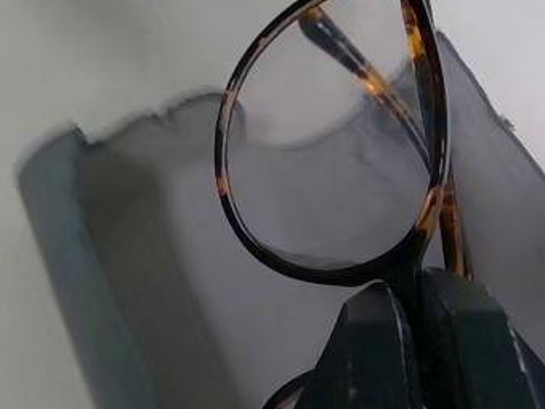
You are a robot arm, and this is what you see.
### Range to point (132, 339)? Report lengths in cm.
About 15.0cm from the camera.

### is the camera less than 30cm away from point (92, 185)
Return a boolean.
true

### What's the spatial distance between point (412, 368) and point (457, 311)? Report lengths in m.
approx 0.010m

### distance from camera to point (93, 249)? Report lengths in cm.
Its depth is about 16.2cm.

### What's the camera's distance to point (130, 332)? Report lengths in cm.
Somewhere near 15.1cm.

